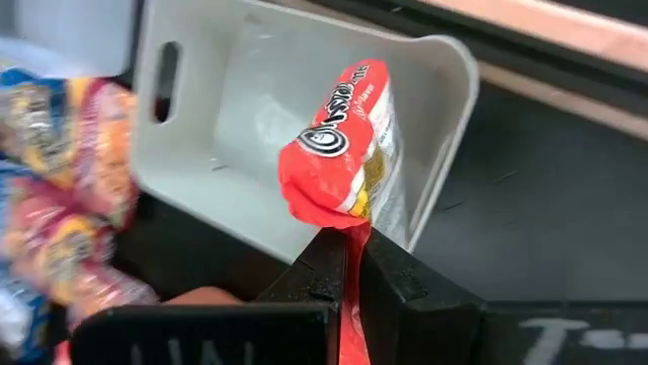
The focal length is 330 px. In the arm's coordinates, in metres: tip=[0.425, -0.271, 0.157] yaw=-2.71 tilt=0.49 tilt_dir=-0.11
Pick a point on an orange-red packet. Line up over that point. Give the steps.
Orange-red packet: pixel (346, 152)
Going straight down, the gripper lands at: (417, 188)
Error right in the image: about 0.004 m
Error up in the image: about 0.029 m
Image right, in the arm's axes = (cos(yaw), sin(yaw)) = (cos(-2.71), sin(-2.71)) = (-0.908, -0.418)
Image up, in the arm's axes = (-sin(yaw), cos(yaw)) = (0.418, -0.908)
Move = error right * image right + error up * image up = 0.004 * (-0.908, -0.418) + 0.029 * (0.418, -0.908) = (0.008, -0.028) m
Target = tip + move = (0.425, -0.271) + (0.008, -0.028) = (0.433, -0.299) m
Distance to move = sqrt(0.008^2 + (-0.028)^2) = 0.029 m
Lined up before moving (within 0.02 m)? 0.029 >= 0.02, so no
